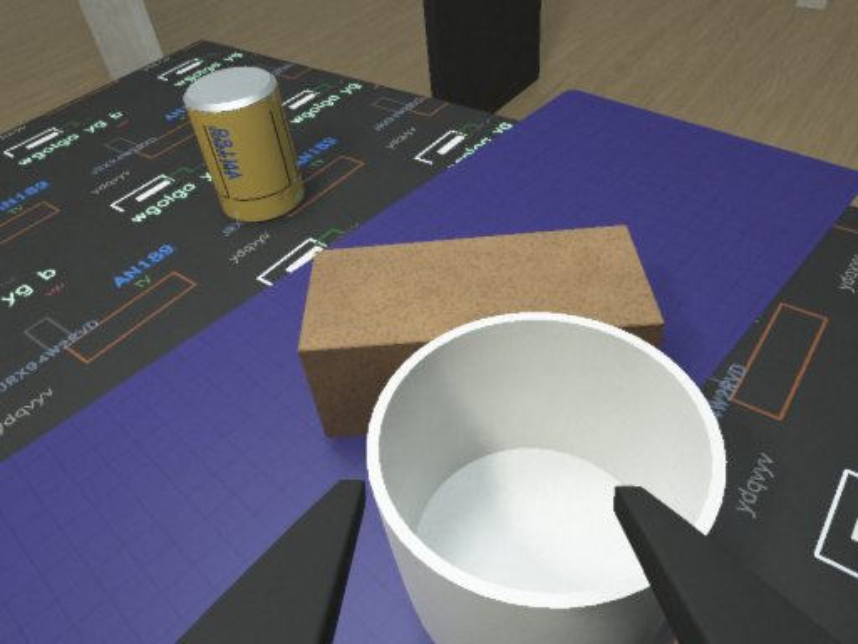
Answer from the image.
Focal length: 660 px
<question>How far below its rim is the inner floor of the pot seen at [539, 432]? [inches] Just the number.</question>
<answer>3.9</answer>
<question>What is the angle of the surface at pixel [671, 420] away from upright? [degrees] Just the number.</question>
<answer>1</answer>
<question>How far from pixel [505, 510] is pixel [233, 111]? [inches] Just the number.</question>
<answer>13.9</answer>
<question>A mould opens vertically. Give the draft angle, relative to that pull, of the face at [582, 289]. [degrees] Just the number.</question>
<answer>90</answer>
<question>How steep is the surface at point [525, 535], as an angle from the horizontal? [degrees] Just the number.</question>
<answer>0</answer>
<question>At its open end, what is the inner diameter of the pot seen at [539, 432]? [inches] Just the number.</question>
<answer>5.2</answer>
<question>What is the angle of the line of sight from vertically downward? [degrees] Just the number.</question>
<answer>46</answer>
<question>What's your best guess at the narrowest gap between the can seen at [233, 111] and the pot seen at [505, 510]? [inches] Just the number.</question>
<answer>11.6</answer>
